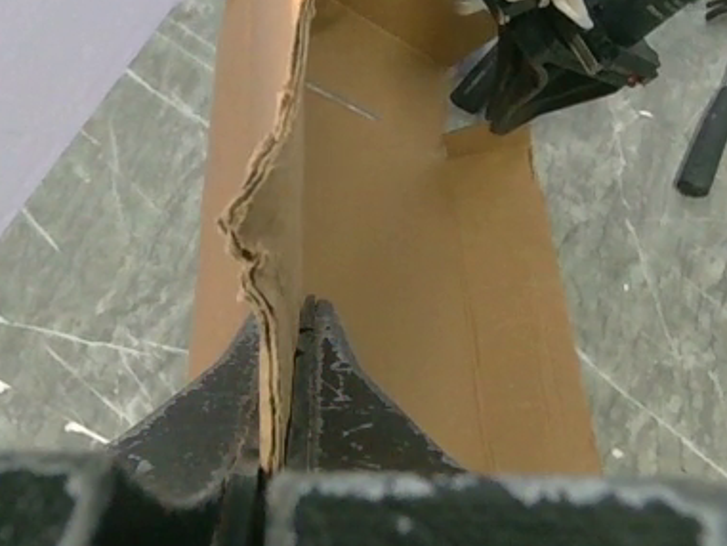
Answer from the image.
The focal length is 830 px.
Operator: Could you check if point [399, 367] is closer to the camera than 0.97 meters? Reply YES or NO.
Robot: YES
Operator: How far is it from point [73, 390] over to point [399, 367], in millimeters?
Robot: approximately 252 millimeters
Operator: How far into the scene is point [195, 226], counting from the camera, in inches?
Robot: approximately 23.4 inches
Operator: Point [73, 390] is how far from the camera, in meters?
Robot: approximately 0.553 meters
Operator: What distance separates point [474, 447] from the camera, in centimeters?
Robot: approximately 42.0 centimeters
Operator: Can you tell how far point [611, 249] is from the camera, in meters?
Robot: approximately 0.505 meters
